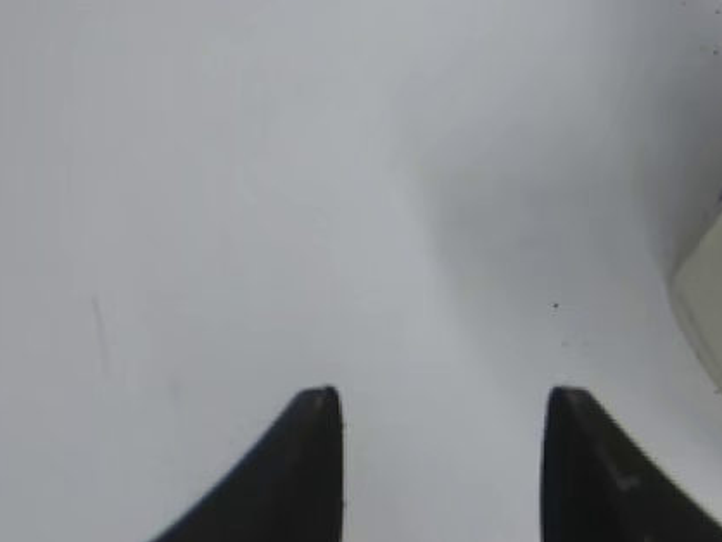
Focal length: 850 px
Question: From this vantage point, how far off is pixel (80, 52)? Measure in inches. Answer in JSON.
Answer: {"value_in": 16.7}

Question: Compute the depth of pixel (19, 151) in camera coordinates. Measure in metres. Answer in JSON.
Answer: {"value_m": 0.394}

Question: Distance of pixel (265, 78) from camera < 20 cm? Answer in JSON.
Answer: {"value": false}

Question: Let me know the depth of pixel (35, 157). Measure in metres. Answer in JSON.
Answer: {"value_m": 0.393}

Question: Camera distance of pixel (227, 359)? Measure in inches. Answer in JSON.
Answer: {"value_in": 13.8}

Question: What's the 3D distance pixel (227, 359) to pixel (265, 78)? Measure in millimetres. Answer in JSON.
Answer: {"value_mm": 149}

